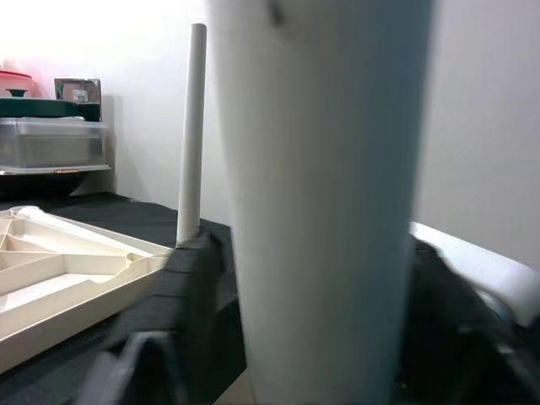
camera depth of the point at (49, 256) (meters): 0.584
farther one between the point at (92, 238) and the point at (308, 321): point at (92, 238)
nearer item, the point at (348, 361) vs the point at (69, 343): point at (348, 361)
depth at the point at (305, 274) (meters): 0.062
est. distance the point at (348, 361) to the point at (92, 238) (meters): 0.713
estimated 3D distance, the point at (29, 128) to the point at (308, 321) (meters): 1.134
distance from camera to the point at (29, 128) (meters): 0.943
